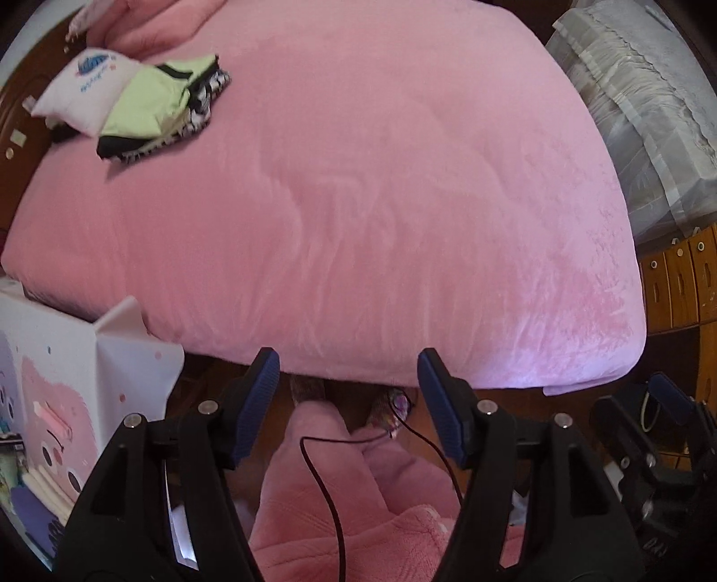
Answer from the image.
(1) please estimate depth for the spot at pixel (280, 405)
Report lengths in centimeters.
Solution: Around 106.4 cm.
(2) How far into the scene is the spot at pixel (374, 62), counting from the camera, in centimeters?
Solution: About 57.4 cm.
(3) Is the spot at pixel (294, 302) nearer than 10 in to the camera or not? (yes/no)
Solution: No.
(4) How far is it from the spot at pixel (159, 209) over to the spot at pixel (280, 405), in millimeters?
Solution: 909 mm or so.
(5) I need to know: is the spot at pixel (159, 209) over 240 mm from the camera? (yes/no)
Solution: Yes.
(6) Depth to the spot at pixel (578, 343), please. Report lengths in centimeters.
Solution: Roughly 42.5 cm.
